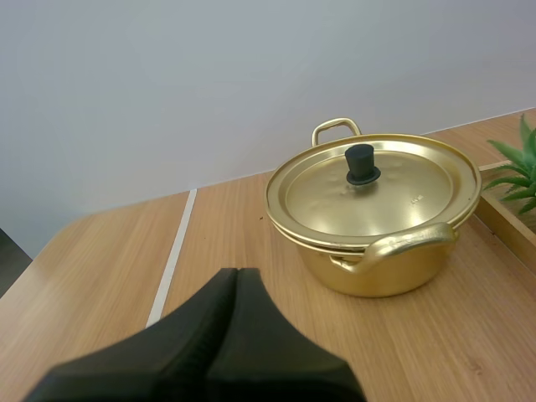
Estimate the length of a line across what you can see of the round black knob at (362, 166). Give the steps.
Physical size: about 3.1 cm
Endpoints: (361, 144), (364, 183)
Size in the image = sqrt((364 - 361)^2 + (183 - 144)^2) = 39 px
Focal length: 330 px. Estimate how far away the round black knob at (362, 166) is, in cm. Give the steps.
Distance from the camera = focal length * physical size / size in the image = 330 * 3.1 / 39 = 26.2 cm
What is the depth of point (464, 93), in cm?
43.8
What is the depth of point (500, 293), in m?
0.235
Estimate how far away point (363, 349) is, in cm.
22.6
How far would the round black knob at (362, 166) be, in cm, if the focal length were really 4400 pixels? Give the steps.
Distance from the camera = focal length * physical size / size in the image = 4400 * 3.1 / 39 = 349.7 cm
